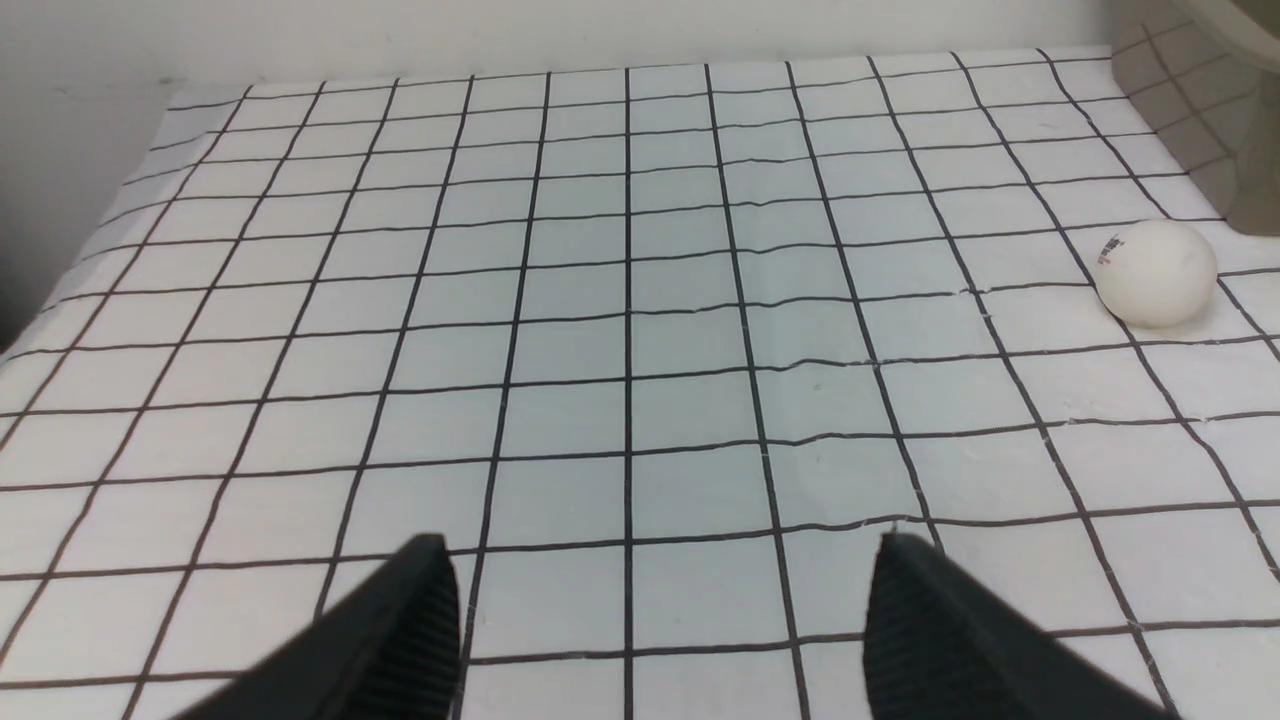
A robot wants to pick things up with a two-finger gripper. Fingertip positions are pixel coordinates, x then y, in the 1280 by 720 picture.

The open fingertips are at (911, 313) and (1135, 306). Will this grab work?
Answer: No

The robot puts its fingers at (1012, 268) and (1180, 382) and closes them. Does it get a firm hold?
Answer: No

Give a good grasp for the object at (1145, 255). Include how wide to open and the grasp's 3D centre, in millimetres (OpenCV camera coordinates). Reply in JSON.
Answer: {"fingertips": [[1057, 274], [1242, 319]], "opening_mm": 64, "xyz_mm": [188, -28, 340]}

